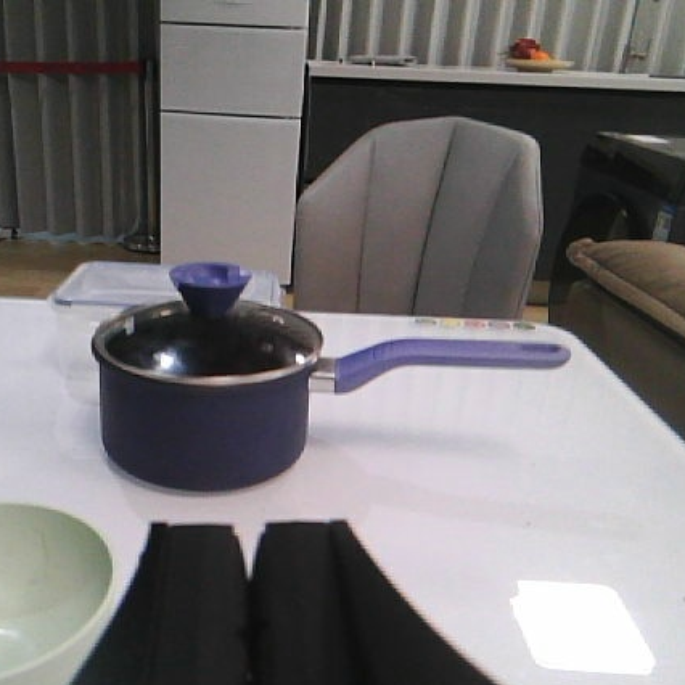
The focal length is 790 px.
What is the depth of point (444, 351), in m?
0.573
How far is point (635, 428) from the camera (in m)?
0.694
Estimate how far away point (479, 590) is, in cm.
47.7
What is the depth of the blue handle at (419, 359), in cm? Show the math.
Physical size ≈ 16.2 cm
Opposite edges: (334, 370), (556, 344)
Size in the image = √((556 − 334)² + (370 − 344)²) = 224 px
Depth = focal length × physical size / size in the image = 790 × 16.2 / 224 = 57.1 cm
